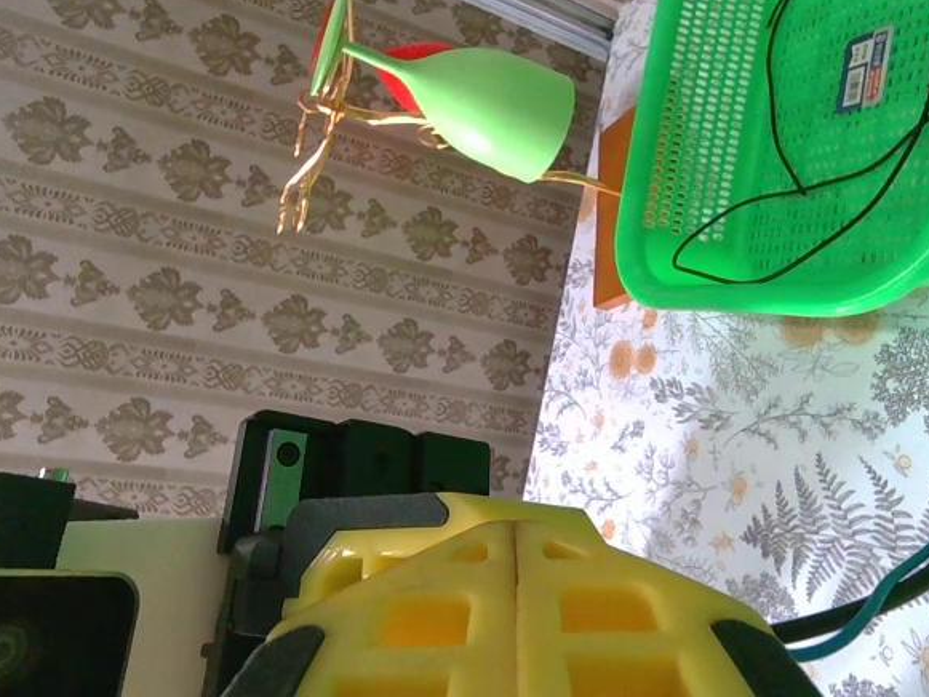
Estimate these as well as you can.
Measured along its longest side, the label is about 5.4cm.
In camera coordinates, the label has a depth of 42.3cm.
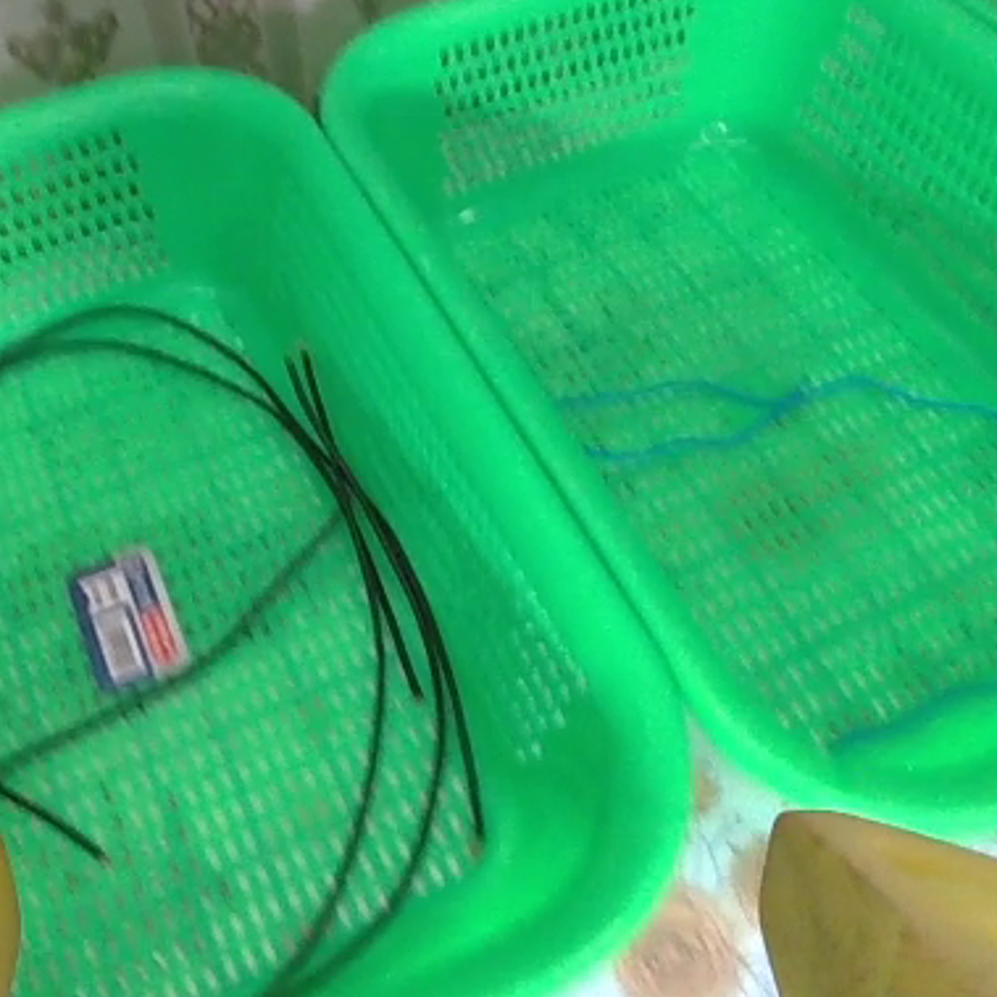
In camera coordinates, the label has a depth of 39.4cm.
